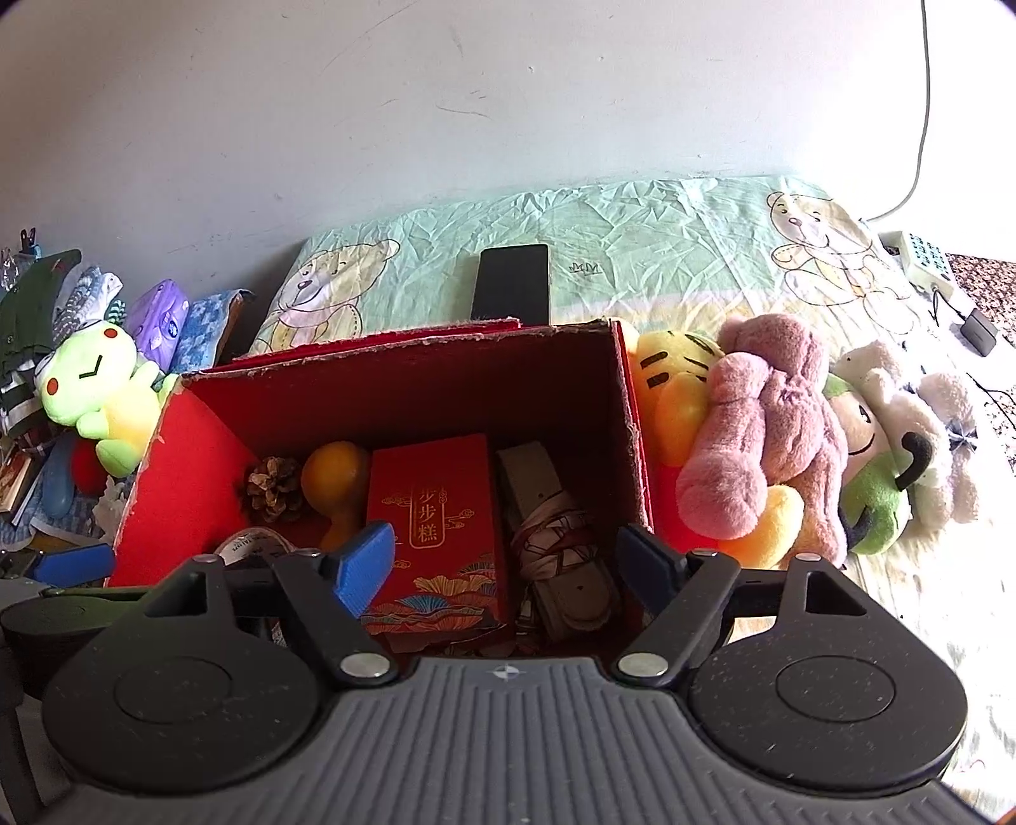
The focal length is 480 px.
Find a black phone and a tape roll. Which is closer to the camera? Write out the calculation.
Black phone: pixel (514, 283), depth ≈ 45.6 cm
Tape roll: pixel (250, 546), depth ≈ 28.5 cm
Comparison: 28.5 < 45.6
Answer: tape roll
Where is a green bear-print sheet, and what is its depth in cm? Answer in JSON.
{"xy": [667, 242], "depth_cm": 48.0}
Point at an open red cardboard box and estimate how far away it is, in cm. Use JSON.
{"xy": [190, 445], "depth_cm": 28.0}
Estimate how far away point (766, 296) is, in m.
0.412
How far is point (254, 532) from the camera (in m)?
0.275
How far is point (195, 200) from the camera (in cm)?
54.9
